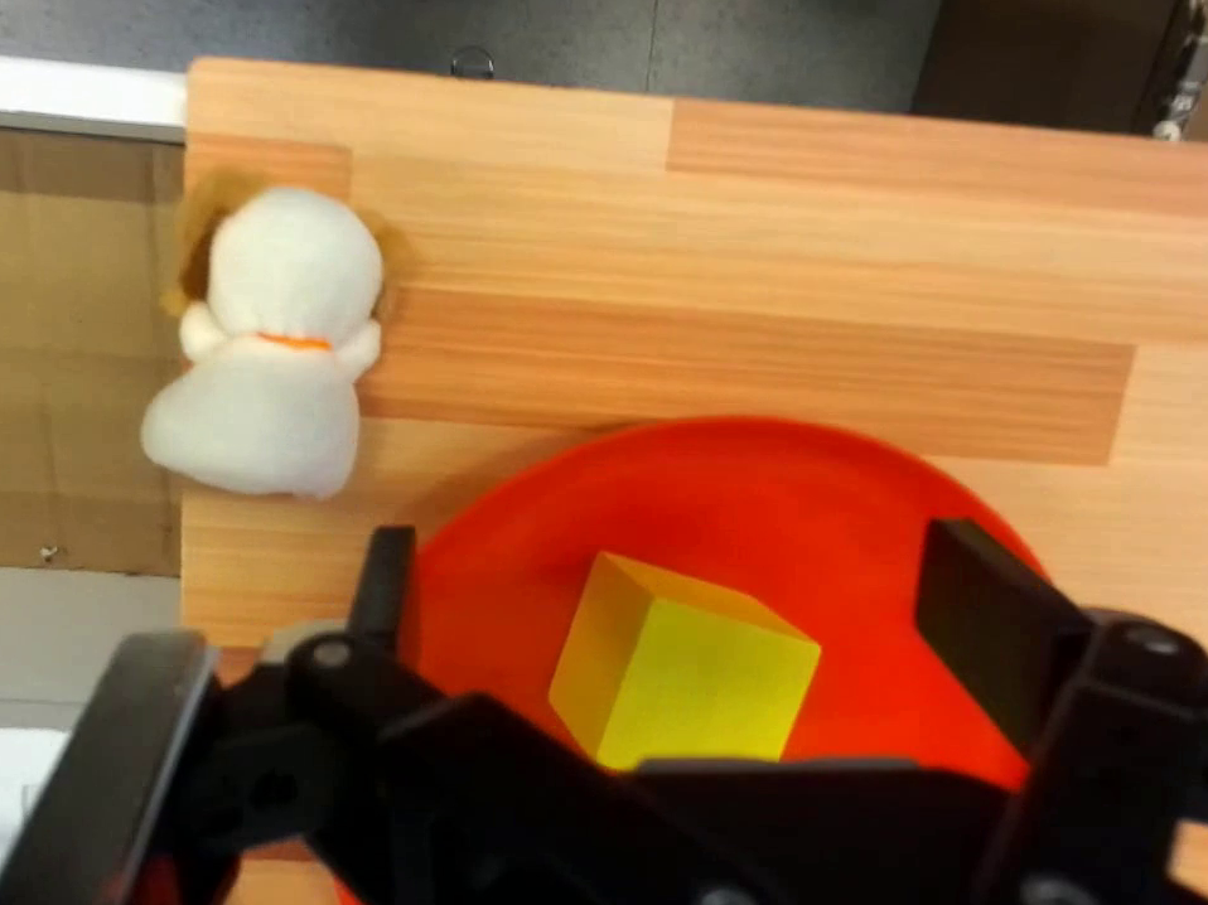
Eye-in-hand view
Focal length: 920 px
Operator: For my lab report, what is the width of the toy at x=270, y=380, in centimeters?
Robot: It's about 4.3 cm across.
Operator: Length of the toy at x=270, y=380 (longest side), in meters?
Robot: It's about 0.072 m long.
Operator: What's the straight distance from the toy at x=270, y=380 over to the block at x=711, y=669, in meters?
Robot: approx 0.116 m
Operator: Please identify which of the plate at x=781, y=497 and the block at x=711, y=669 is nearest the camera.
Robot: The block sits closer.
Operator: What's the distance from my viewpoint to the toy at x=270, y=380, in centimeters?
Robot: 20.7 cm.
